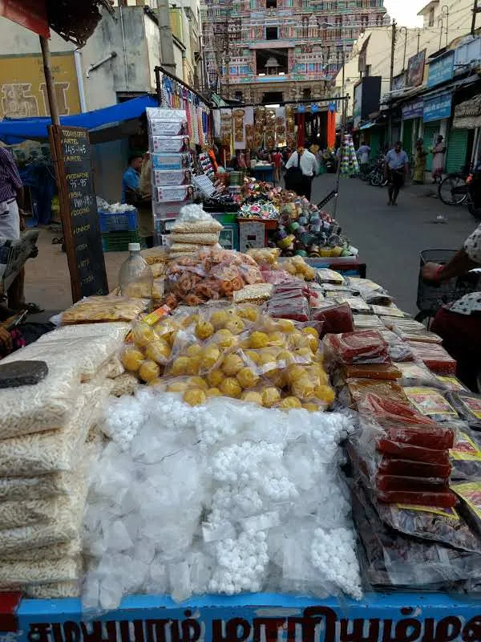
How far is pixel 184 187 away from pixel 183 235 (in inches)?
84.9

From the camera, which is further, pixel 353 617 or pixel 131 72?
pixel 131 72

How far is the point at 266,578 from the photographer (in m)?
1.41

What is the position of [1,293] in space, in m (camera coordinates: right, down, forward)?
(-2.20, -0.25, 4.36)

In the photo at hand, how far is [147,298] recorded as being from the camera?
3.04 metres

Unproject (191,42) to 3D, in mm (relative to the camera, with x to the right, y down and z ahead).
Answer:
(-2435, -13760, 23406)

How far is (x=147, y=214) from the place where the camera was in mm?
8328

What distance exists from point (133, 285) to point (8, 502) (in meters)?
1.90

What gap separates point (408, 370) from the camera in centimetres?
228

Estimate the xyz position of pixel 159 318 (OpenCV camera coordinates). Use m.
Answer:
(-0.44, -0.02, 2.61)

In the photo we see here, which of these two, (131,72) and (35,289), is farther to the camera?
(131,72)

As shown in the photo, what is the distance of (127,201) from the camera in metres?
8.74

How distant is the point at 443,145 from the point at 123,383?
21235 millimetres

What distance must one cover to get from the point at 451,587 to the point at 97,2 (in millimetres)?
4026

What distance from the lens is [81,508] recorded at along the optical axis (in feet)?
4.58

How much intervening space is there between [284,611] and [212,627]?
0.22 meters

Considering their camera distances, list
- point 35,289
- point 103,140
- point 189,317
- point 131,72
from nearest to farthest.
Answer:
point 189,317
point 35,289
point 103,140
point 131,72

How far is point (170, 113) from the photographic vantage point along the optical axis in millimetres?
5816

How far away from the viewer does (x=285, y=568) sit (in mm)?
1384

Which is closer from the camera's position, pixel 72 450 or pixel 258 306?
pixel 72 450

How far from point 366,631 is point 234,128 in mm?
15538

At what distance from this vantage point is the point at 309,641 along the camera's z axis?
4.54ft

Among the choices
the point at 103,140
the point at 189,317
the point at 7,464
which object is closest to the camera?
the point at 7,464
